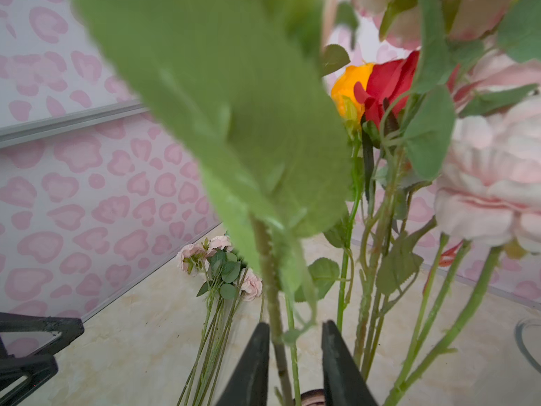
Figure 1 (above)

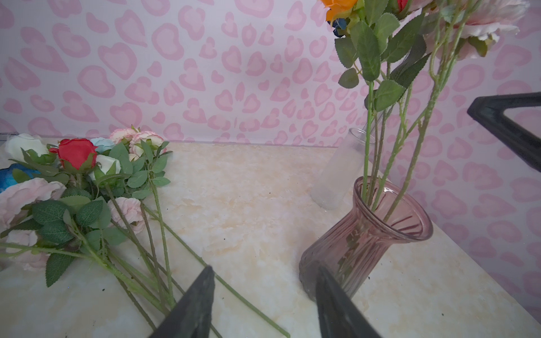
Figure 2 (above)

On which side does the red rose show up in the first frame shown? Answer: Right.
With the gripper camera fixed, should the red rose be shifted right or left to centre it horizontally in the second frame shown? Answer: Right.
